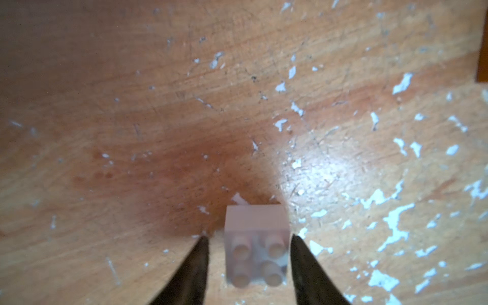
(1) How far am I from the loose white brick at pixel (254, 253), measured at the fingertips? Measure in centimeters.
Solution: 1.2 cm
